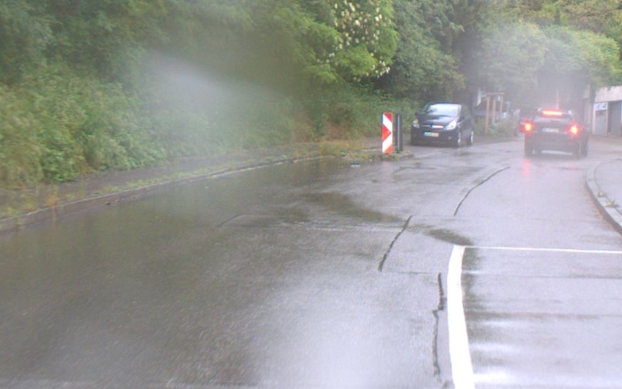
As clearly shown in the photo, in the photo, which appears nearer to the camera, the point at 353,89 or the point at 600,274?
the point at 600,274

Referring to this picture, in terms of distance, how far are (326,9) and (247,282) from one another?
2404 cm

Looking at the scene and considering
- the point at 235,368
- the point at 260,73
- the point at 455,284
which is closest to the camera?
the point at 235,368

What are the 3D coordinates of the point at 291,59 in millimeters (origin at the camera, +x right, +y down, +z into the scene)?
(-534, -3527, 32217)

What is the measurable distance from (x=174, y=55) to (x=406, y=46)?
14.6m

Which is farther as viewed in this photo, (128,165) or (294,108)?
(294,108)

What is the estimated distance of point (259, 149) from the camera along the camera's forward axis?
98.7ft

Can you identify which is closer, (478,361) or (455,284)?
(478,361)

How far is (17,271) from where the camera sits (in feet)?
58.3

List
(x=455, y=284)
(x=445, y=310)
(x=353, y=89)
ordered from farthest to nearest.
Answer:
1. (x=353, y=89)
2. (x=455, y=284)
3. (x=445, y=310)

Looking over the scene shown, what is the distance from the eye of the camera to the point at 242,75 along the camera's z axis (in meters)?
31.6

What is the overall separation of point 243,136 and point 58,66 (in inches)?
266

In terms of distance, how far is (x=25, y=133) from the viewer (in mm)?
17910

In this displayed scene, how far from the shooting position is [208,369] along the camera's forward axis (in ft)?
22.7

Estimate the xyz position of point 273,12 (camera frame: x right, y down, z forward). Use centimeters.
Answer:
(-101, -462, 3144)

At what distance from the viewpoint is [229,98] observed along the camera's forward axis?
90.4ft

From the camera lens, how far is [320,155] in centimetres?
3070

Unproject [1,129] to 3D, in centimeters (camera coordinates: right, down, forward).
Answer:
(-446, -90, 1723)

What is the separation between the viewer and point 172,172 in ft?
70.1

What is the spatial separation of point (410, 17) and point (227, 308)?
122ft

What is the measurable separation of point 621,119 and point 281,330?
2906 inches

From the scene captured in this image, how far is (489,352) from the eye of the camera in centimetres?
745

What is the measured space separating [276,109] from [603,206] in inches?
610
